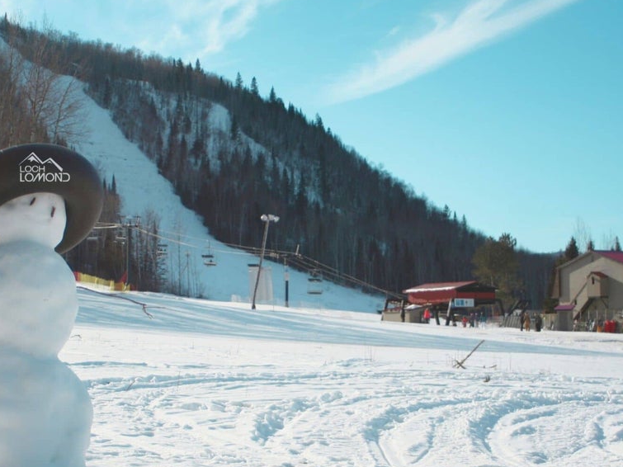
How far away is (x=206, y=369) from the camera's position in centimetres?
1358

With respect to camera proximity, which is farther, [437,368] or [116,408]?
[437,368]

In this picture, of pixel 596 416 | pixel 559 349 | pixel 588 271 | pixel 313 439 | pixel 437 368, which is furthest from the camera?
pixel 588 271

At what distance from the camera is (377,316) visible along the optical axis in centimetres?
5352

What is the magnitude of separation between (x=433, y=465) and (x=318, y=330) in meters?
23.5

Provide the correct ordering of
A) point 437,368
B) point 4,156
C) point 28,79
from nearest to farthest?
1. point 4,156
2. point 437,368
3. point 28,79

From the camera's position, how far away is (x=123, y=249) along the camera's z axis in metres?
75.3

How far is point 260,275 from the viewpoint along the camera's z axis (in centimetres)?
4861

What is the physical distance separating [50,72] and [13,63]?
376cm

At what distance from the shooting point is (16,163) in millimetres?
5336

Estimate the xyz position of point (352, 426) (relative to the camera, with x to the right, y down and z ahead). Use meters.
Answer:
(0.52, 2.42, 8.81)

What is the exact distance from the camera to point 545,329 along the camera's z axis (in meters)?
45.2

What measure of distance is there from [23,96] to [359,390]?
118 ft

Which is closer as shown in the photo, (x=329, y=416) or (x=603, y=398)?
(x=329, y=416)

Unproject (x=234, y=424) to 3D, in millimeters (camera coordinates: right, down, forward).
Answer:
(-950, 2365, 8704)

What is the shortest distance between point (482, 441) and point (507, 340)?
803 inches

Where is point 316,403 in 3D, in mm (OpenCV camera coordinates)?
(73, 2505, 10391)

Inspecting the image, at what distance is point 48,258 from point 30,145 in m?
0.88

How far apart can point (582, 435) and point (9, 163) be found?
7.55m

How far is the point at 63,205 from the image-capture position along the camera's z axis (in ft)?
18.8

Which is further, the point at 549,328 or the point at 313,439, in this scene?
the point at 549,328

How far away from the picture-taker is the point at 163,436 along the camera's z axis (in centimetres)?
779

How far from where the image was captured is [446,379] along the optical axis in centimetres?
1367
